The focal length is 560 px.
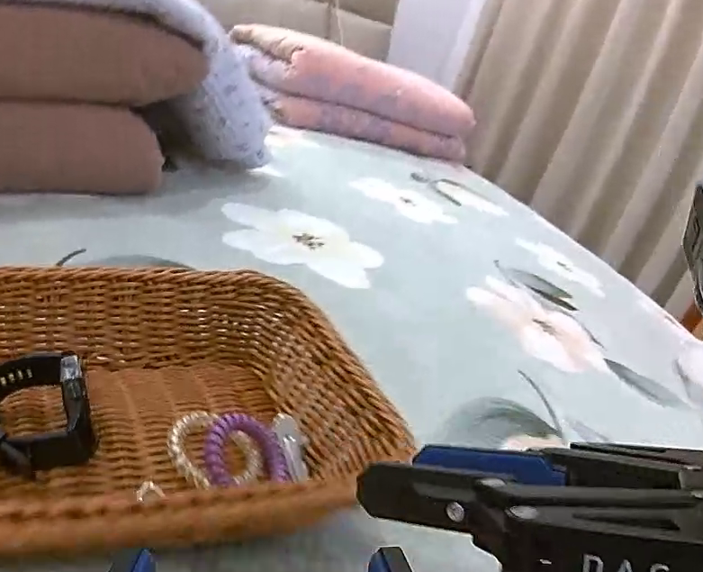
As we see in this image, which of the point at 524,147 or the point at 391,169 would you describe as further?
the point at 524,147

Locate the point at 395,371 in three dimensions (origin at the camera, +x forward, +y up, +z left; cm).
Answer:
(44.4, -6.8, -3.6)

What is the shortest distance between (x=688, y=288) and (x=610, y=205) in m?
0.38

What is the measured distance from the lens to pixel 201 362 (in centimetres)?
34.8

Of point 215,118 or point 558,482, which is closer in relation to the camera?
point 558,482

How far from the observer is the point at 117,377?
1.009ft

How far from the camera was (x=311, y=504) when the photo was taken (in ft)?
0.69

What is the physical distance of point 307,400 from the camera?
31.9cm

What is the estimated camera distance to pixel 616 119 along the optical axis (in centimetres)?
173.4

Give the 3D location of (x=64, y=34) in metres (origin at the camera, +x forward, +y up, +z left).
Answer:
(0.486, 0.281, 0.279)

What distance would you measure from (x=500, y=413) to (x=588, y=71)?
180.1cm

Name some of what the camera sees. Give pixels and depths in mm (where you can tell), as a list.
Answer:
- purple coil bracelet (238, 448)
- black watch (33, 412): 251 mm
- silver clip (292, 443): 290 mm

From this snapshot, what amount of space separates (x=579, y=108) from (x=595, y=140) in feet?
0.41

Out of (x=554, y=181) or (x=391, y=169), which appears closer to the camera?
(x=391, y=169)

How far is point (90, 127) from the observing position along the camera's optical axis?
54.4cm

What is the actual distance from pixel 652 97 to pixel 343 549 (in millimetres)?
1874

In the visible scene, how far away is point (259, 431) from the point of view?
27.9 cm

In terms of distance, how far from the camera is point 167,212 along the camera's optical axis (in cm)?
58.4
